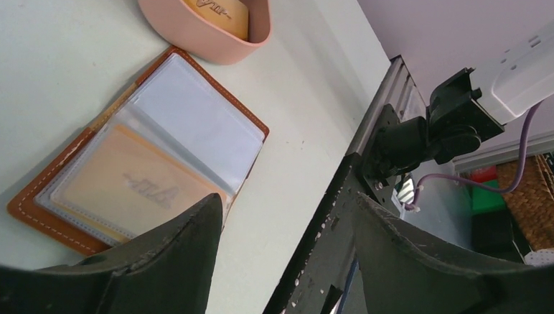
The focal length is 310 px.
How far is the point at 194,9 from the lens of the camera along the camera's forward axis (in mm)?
237

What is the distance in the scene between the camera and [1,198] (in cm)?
14.5

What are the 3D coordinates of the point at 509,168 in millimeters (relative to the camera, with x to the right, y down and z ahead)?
(500, 25, 636)

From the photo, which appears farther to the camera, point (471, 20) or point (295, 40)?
point (471, 20)

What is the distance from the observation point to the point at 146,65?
21.9cm

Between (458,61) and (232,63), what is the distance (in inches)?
21.83

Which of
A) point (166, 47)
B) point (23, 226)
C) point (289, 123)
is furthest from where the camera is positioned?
point (289, 123)

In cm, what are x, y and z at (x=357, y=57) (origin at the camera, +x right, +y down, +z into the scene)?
(12.9, -15.8, 49.2)

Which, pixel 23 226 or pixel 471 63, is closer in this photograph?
pixel 23 226

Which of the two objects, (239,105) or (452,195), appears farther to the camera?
(452,195)

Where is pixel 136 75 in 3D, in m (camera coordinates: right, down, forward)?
(-0.094, -0.055, 0.212)

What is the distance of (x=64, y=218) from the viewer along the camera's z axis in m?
0.152

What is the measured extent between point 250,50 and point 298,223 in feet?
0.509

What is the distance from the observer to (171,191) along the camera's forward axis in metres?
0.193

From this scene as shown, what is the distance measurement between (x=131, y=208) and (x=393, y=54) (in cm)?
64.9

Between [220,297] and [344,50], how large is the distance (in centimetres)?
39.1

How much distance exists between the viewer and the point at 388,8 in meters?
0.624

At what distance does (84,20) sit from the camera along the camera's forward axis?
0.198 metres

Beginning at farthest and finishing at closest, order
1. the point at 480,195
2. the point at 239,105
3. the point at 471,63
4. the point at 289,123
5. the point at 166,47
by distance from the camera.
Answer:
the point at 480,195 > the point at 471,63 > the point at 289,123 > the point at 239,105 > the point at 166,47

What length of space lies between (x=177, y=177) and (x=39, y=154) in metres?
0.071

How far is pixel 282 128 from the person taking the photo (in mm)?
305

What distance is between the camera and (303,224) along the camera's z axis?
0.285m

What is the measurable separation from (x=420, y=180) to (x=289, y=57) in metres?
0.314
